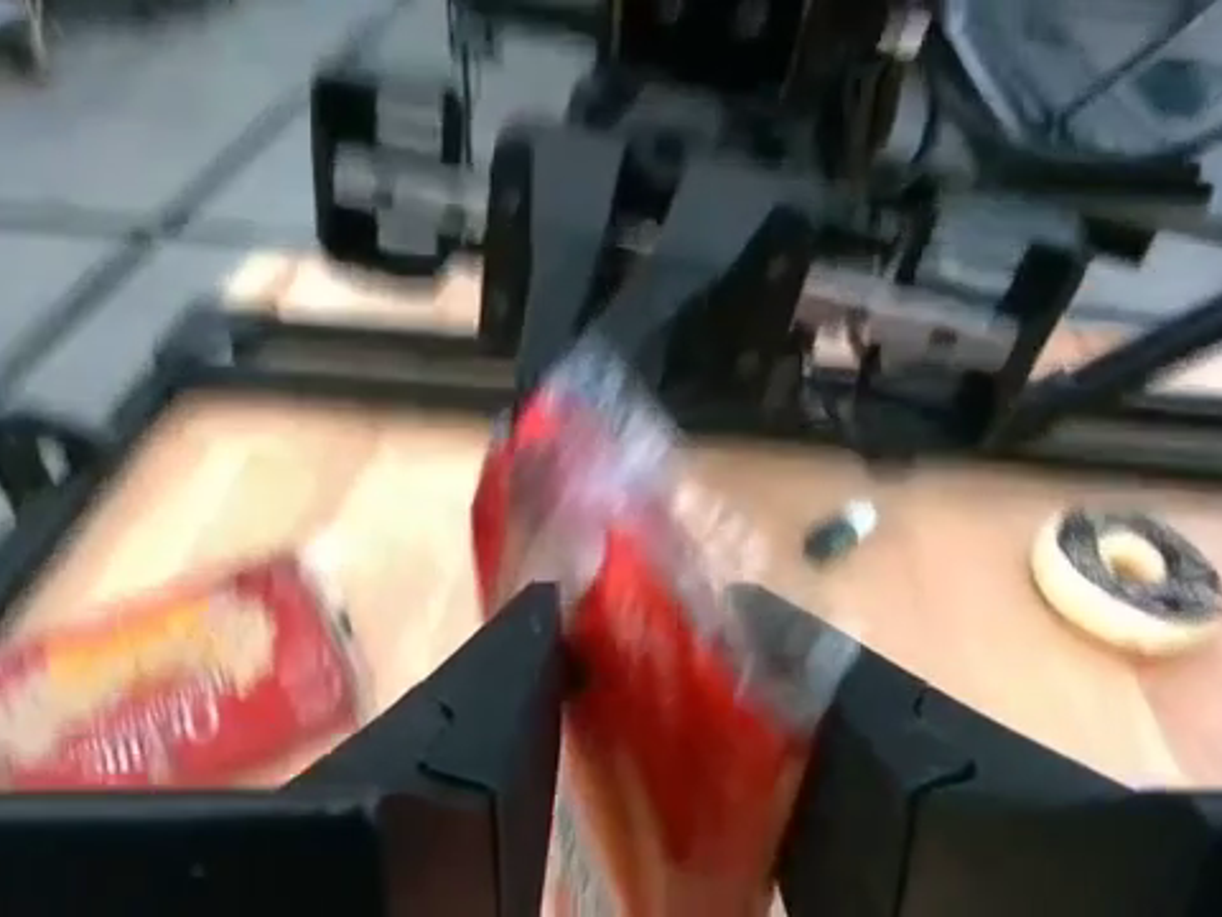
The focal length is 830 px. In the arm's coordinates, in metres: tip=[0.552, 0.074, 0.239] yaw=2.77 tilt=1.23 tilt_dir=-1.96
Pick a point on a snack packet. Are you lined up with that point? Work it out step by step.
Snack packet: pixel (703, 683)
Where the gripper would land if lowered vertically: (638, 611)
Error right in the image: about 0.004 m
Error up in the image: about -0.023 m
Image right, in the arm's axes = (cos(yaw), sin(yaw)) = (cos(2.77), sin(2.77)) = (-0.932, 0.363)
Image up, in the arm's axes = (-sin(yaw), cos(yaw)) = (-0.363, -0.932)
Move = error right * image right + error up * image up = 0.004 * (-0.932, 0.363) + (-0.023) * (-0.363, -0.932) = (0.005, 0.023) m
New position = tip + move = (0.552, 0.074) + (0.005, 0.023) = (0.557, 0.097) m
Length of the move = sqrt(0.005^2 + 0.023^2) = 0.024 m
Lined up (within 0.02 m)? 0.024 >= 0.02, so no
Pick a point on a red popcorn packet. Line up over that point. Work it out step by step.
Red popcorn packet: pixel (161, 696)
Where the gripper would land if lowered vertically: (638, 611)
Error right in the image: about -0.167 m
Error up in the image: about 0.127 m, after correcting for the viewing angle (in raw pixels, the point is below the landing spot)
Image right, in the arm's axes = (cos(yaw), sin(yaw)) = (cos(2.77), sin(2.77)) = (-0.932, 0.363)
Image up, in the arm's axes = (-sin(yaw), cos(yaw)) = (-0.363, -0.932)
Move = error right * image right + error up * image up = -0.167 * (-0.932, 0.363) + 0.127 * (-0.363, -0.932) = (0.110, -0.179) m
New position = tip + move = (0.552, 0.074) + (0.110, -0.179) = (0.662, -0.105) m
Length of the move = sqrt(0.110^2 + (-0.179)^2) = 0.210 m
Lined up already (within 0.02 m)? 0.210 >= 0.02, so no
